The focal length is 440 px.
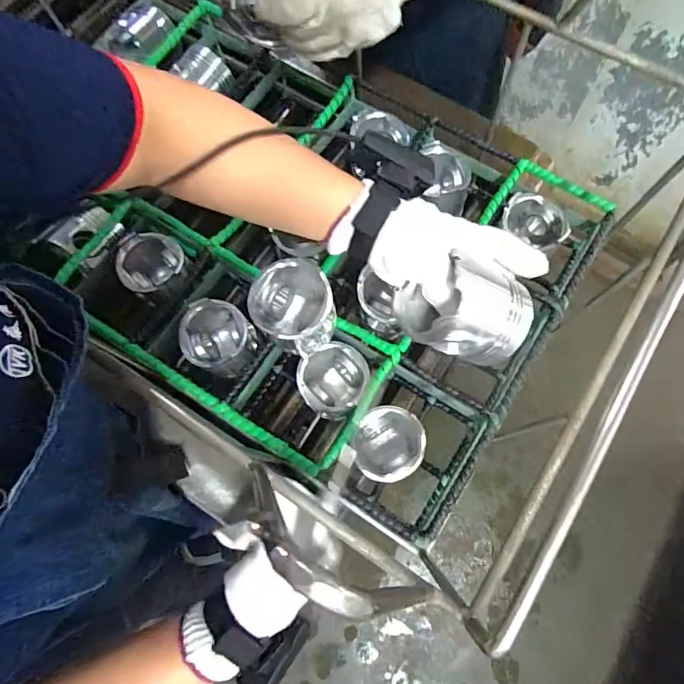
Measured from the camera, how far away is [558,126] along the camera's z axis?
112.3 cm

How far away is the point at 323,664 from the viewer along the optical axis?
3.486 ft

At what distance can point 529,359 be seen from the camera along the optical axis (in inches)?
19.19

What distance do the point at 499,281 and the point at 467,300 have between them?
0.138ft

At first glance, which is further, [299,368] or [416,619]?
[416,619]

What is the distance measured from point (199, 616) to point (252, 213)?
33.1 centimetres

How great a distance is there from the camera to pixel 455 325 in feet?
1.124

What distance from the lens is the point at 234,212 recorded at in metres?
0.369

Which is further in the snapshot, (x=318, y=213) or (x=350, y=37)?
(x=350, y=37)

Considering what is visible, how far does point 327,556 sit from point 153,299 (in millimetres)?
409

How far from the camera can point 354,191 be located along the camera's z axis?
35.8 centimetres

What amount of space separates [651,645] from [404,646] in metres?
0.608

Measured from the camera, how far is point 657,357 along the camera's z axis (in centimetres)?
149.3

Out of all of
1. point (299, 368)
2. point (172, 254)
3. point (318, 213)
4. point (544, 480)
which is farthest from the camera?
point (172, 254)

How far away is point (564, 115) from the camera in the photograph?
3.568ft

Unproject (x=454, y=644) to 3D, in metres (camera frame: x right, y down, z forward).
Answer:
(0.280, 0.755, 1.055)

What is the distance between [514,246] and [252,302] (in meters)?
0.253

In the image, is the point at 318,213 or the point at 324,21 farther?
the point at 324,21

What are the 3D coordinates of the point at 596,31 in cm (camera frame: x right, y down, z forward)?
(52.1, -63.2, 90.3)

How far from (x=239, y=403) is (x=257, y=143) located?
30.0 cm

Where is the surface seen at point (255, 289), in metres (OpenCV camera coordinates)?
(-0.085, -0.052, 0.446)

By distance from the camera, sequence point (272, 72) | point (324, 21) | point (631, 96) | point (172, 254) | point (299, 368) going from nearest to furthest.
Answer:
point (324, 21), point (299, 368), point (172, 254), point (272, 72), point (631, 96)

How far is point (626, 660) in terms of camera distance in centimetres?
102.7
